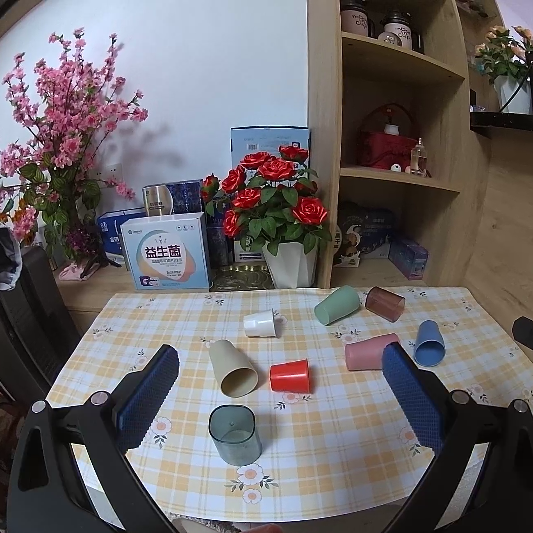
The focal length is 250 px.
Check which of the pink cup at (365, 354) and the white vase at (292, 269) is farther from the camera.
the white vase
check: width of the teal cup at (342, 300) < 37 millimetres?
no
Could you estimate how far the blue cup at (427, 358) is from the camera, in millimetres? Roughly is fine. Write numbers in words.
four hundred sixty-eight millimetres
